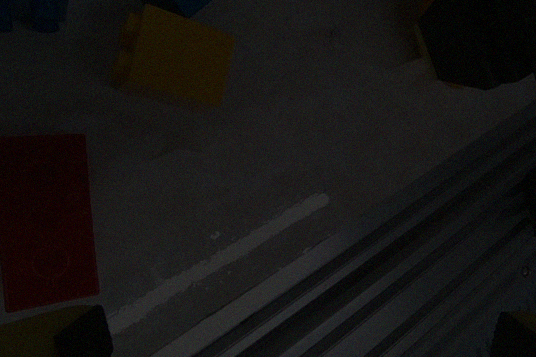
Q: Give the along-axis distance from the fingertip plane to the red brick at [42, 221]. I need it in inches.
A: The axial distance from the jaws to the red brick at [42, 221] is 2.6 inches.
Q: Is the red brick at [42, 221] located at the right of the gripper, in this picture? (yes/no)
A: no
